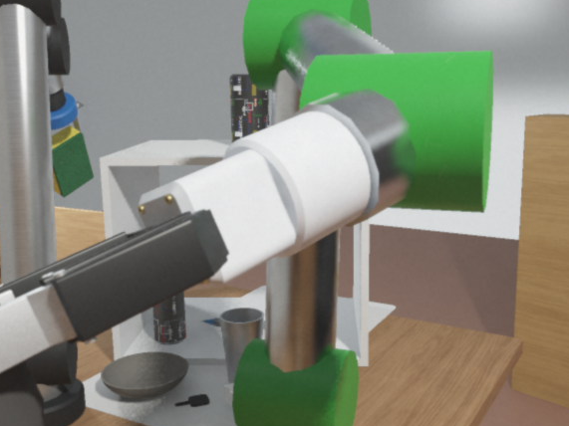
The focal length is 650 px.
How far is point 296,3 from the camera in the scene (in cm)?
65.2

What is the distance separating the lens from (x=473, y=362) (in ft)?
3.365

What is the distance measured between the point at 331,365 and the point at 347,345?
406 mm

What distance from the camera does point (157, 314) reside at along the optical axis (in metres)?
1.079

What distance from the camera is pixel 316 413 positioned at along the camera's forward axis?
2.154 feet

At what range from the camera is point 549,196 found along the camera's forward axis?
250.6cm

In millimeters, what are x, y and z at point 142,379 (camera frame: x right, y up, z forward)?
(-212, -250, 981)

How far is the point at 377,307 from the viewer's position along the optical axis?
4.207 ft

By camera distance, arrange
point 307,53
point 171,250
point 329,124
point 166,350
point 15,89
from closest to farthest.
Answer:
point 171,250
point 329,124
point 307,53
point 15,89
point 166,350

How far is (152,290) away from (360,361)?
81.4 cm

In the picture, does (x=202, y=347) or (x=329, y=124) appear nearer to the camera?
(x=329, y=124)

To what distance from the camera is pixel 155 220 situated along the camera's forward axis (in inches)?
13.15

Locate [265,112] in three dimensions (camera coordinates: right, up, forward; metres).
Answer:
(-0.032, 0.171, 1.109)

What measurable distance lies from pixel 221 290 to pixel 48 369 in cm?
59.9

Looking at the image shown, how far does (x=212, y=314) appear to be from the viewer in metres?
1.230

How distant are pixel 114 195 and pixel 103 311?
797 millimetres

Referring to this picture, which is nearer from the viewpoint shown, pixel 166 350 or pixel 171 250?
pixel 171 250
